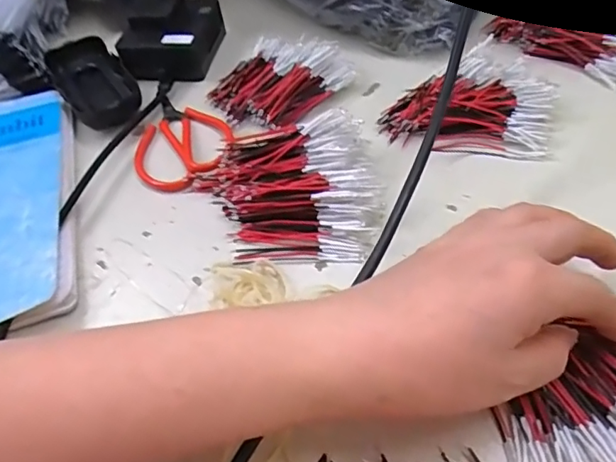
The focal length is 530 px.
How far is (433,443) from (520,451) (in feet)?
0.13

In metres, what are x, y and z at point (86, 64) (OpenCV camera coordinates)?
(-0.194, -0.146, 0.462)

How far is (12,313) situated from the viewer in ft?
0.97

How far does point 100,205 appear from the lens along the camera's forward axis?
37.4cm

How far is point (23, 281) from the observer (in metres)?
0.32

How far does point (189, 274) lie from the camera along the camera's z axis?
32.5 cm

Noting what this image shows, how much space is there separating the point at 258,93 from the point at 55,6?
253 mm

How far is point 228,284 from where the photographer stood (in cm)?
31.3

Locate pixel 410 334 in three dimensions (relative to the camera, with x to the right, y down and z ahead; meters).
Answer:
(0.039, 0.039, 0.201)

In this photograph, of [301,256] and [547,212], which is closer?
[547,212]

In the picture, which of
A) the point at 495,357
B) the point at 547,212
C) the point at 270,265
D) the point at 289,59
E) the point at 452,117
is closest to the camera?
the point at 495,357

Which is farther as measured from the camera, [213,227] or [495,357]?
[213,227]

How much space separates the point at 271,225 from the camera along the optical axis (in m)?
0.34

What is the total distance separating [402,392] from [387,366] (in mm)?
13

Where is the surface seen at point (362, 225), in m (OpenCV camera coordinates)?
(0.033, -0.003, 0.323)

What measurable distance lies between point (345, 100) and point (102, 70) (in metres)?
0.22

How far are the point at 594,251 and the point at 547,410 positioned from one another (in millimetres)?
79

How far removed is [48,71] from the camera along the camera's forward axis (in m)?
0.45

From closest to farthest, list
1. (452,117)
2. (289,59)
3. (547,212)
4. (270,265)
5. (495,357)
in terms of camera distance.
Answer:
(495,357), (547,212), (270,265), (452,117), (289,59)

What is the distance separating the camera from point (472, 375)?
0.20 m

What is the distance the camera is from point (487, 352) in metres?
0.20

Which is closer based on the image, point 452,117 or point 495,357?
point 495,357

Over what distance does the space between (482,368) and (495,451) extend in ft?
0.22
